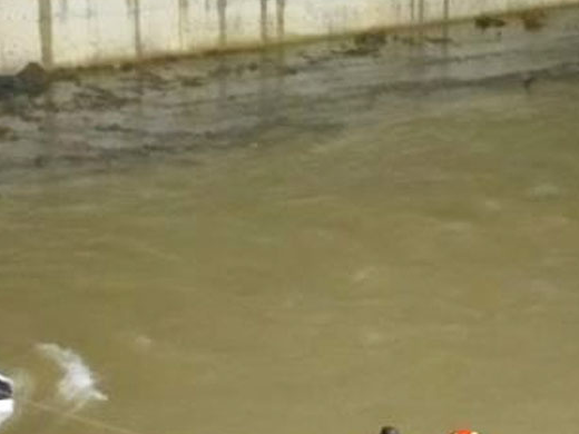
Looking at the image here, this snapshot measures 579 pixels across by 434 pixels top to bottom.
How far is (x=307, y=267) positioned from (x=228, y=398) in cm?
436

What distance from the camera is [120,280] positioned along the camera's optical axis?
731 inches

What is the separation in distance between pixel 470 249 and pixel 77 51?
43.8 ft

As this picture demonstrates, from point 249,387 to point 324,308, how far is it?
2503 mm

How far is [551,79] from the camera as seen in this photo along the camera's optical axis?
102ft

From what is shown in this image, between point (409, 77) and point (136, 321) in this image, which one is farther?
point (409, 77)

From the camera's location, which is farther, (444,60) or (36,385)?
(444,60)

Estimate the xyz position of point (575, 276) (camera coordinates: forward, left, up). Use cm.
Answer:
(1839, -360, -75)

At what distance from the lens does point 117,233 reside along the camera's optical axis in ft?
67.5

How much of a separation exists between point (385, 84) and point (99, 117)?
645cm

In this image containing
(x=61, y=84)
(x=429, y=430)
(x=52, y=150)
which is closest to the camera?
(x=429, y=430)

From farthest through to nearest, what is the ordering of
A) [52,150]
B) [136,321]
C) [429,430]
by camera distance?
[52,150], [136,321], [429,430]

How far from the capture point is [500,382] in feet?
49.7

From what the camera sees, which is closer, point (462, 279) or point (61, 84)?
point (462, 279)

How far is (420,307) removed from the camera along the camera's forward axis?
17.5 m

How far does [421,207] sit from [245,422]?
8051 mm

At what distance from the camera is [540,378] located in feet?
49.8

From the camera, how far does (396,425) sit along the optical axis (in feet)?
46.7

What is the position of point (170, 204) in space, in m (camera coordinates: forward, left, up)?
(21.93, 1.76, 0.19)

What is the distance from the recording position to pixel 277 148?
25.2 m

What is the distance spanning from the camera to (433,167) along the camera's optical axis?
2409 centimetres

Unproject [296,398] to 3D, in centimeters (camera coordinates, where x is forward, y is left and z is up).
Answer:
(1489, -7, -185)

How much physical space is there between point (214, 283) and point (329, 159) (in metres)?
6.48
